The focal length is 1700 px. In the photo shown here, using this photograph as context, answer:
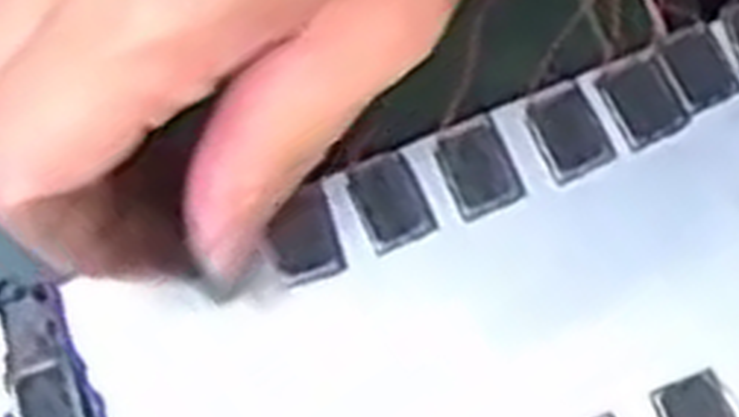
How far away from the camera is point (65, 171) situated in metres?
0.28

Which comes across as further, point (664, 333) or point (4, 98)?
point (664, 333)

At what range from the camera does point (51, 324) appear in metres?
0.32

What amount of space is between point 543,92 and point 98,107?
0.321 ft

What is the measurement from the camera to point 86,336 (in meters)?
0.32

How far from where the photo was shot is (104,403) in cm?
32.0

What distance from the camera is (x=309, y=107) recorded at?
0.29m

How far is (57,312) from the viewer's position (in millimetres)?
323

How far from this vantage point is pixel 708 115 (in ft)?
1.06

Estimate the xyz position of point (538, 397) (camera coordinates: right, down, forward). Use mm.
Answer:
(31, 35, 315)

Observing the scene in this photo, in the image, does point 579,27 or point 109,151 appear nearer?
point 109,151

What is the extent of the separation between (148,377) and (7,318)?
29mm

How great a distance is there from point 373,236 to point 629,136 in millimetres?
53

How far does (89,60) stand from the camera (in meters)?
0.26

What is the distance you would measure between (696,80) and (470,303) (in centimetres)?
6.2

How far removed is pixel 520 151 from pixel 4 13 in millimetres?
101

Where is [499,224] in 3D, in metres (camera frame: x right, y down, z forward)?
(0.025, 0.003, 0.322)

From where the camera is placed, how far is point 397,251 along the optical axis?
32.2cm

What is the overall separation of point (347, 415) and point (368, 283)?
2.5cm

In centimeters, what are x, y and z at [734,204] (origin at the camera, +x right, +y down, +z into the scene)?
(7.0, -0.1, 32.1)

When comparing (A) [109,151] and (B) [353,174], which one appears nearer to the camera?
(A) [109,151]
